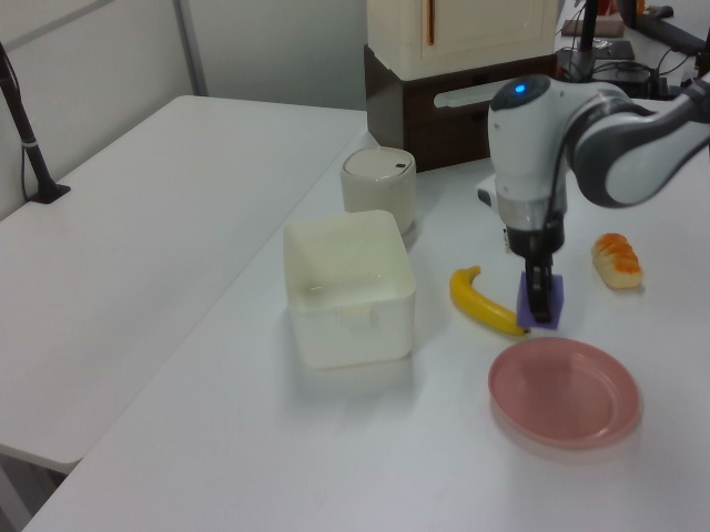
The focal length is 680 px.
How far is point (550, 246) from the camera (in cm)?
88.9
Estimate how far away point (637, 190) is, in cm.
72.8
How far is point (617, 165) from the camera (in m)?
0.71
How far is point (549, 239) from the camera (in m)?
0.88
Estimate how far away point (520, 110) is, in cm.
76.8
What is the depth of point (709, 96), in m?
0.69
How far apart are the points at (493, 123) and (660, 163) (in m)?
0.19
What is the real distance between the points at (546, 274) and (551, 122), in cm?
23.4
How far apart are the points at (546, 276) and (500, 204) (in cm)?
13.4
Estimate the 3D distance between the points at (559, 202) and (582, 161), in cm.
11.4
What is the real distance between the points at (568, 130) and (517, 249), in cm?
18.2
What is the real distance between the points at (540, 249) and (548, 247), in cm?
1.0
